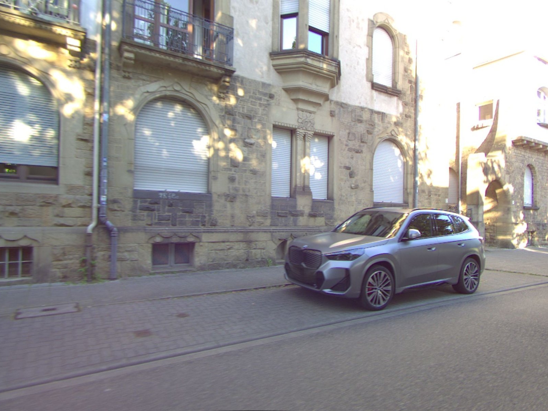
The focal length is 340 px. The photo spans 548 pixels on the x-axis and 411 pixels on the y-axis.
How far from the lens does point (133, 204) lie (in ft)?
23.3

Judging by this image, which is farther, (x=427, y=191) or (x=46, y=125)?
(x=427, y=191)

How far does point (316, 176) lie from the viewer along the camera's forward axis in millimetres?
10301

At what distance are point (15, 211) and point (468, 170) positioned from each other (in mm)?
16082

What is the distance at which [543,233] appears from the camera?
18.5 meters

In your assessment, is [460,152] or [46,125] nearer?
[46,125]

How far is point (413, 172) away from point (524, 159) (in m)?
9.22

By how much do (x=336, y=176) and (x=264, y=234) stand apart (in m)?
3.11

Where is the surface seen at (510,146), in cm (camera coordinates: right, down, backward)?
(1125, -268, -1676)

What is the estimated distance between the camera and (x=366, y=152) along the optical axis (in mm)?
11086

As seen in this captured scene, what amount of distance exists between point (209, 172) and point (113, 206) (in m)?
2.30

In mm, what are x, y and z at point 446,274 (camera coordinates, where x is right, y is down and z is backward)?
(3294, 1267, -6644)

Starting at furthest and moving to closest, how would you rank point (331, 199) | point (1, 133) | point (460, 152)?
1. point (460, 152)
2. point (331, 199)
3. point (1, 133)

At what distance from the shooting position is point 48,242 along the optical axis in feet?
20.3

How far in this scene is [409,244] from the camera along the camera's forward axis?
19.3ft

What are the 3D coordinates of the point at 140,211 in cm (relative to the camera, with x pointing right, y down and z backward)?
(-290, 12, -718)

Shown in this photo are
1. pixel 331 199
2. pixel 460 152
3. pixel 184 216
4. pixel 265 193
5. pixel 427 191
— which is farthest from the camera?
pixel 460 152

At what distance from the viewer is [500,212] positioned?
16.4 metres

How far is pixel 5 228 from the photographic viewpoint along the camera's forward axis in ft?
19.0

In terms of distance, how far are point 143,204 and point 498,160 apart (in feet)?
52.1

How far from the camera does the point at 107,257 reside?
22.0 ft

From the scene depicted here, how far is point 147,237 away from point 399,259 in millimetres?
5052

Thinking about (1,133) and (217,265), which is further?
(217,265)
